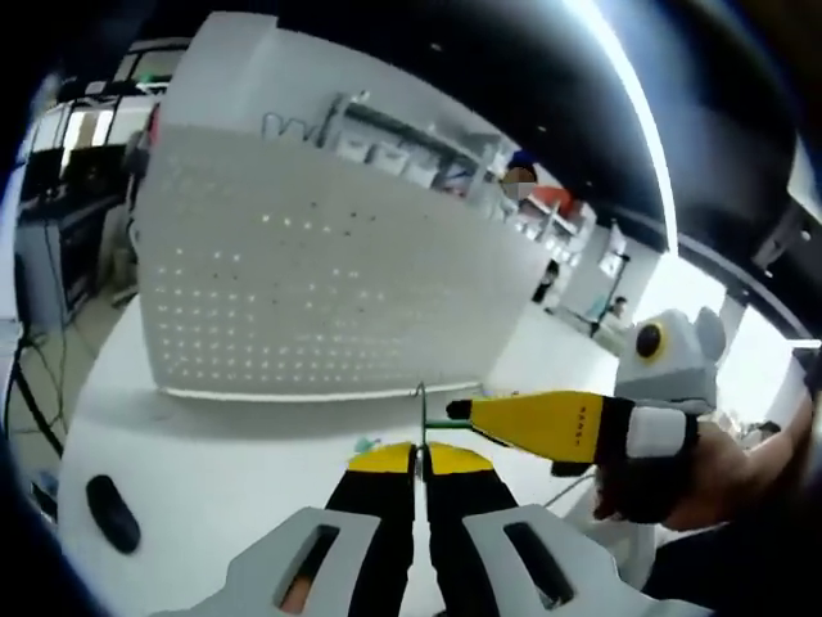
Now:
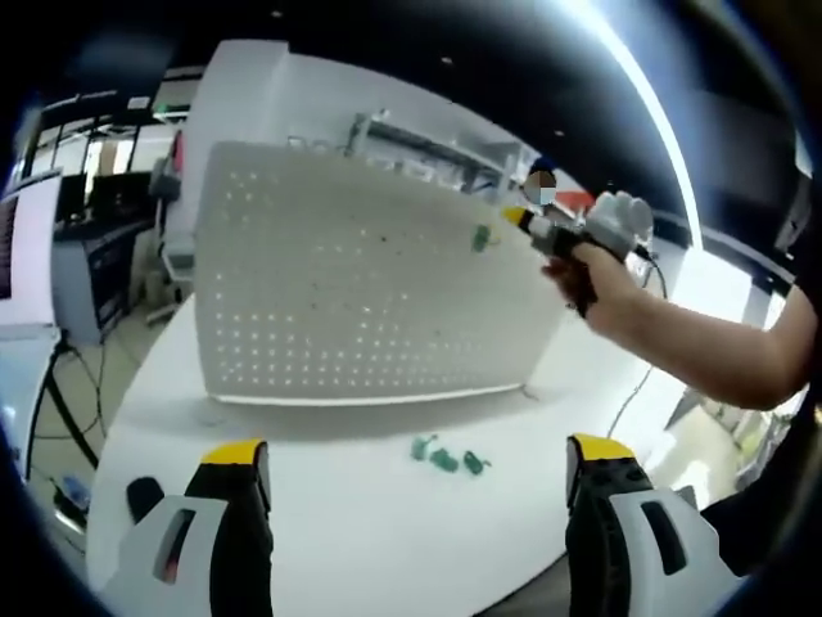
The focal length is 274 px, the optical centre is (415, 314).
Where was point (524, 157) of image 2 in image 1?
[503, 149]
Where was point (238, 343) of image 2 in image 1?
[182, 337]
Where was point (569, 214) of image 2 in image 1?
[544, 209]
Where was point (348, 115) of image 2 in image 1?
[328, 94]
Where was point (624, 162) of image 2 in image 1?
[607, 163]
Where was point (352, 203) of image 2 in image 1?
[294, 192]
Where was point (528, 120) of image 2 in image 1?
[511, 112]
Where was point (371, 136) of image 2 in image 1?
[349, 117]
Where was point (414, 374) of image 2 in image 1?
[360, 371]
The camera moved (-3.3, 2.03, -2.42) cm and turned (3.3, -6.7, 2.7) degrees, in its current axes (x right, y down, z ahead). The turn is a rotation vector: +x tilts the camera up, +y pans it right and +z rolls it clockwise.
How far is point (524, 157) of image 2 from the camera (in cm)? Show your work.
Match in image 1: (503, 149)
Lens distortion: too large to triangulate
Depth by eye ≈ 263.3 cm
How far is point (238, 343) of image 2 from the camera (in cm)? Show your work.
Match in image 1: (182, 337)
Lens distortion: too large to triangulate
Depth by eye ≈ 32.4 cm
